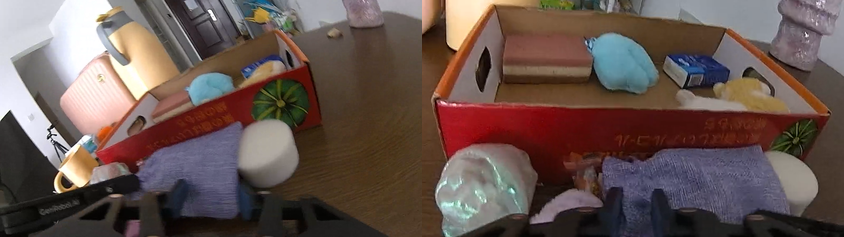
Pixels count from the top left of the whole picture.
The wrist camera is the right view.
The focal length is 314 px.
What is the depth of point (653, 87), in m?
0.38
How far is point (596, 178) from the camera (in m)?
0.20
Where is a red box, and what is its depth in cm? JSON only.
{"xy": [598, 124], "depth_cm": 19.5}
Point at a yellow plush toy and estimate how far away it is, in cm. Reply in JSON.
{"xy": [748, 97], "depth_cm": 28.6}
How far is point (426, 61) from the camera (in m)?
0.33
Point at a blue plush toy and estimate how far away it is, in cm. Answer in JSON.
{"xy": [623, 63], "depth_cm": 34.1}
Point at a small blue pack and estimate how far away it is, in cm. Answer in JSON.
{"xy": [696, 69], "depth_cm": 38.6}
